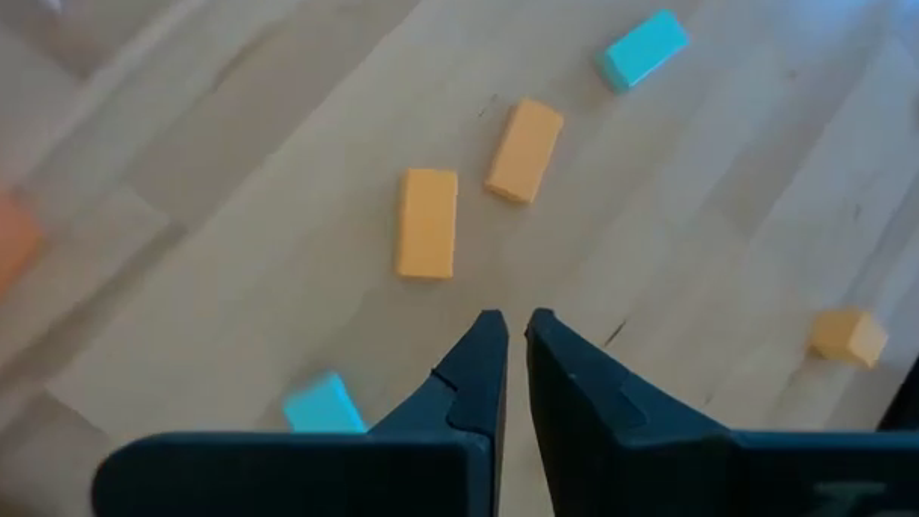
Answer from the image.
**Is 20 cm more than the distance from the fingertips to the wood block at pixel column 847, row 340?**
No.

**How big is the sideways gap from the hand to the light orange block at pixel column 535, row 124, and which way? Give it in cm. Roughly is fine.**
4 to the right

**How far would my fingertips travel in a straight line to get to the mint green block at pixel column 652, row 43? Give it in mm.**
312

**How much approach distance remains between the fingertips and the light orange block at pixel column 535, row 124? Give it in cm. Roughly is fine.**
23

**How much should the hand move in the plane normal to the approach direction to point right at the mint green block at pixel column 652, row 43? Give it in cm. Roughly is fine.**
12 to the right; 8 up

